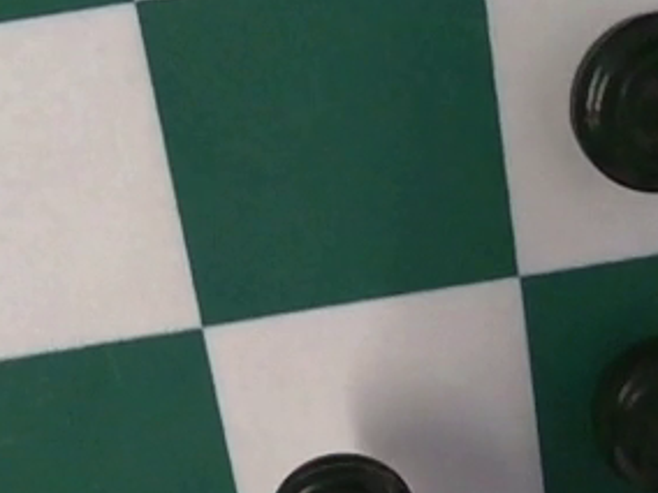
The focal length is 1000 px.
pixel (452, 79) depth estimate (mm) ... 109
camera range to pixel (110, 204) (mm) ... 111
real distance pixel (110, 204) to pixel (151, 153) (mm) ... 7
viewer distance to pixel (510, 195) (mm) ... 113
depth of pixel (151, 153) (mm) ... 110
